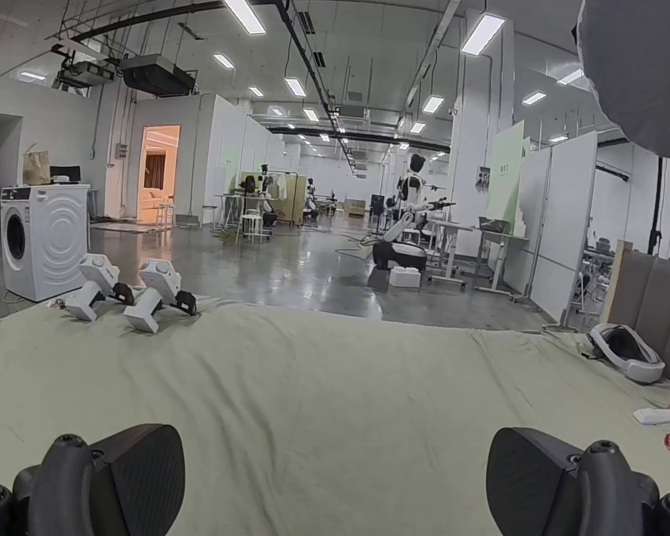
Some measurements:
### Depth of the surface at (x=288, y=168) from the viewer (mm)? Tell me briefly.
In this image, the depth of the surface at (x=288, y=168) is roughly 7338 millimeters.

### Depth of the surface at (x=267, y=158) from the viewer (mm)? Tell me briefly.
In this image, the depth of the surface at (x=267, y=158) is roughly 7309 millimeters.

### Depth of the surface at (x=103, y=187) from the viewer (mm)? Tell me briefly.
In this image, the depth of the surface at (x=103, y=187) is roughly 5877 millimeters.

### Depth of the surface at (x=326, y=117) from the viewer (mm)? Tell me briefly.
In this image, the depth of the surface at (x=326, y=117) is roughly 7414 millimeters.

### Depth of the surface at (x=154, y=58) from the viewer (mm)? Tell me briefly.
In this image, the depth of the surface at (x=154, y=58) is roughly 4971 millimeters.

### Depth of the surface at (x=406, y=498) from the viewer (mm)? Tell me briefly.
In this image, the depth of the surface at (x=406, y=498) is roughly 345 millimeters.

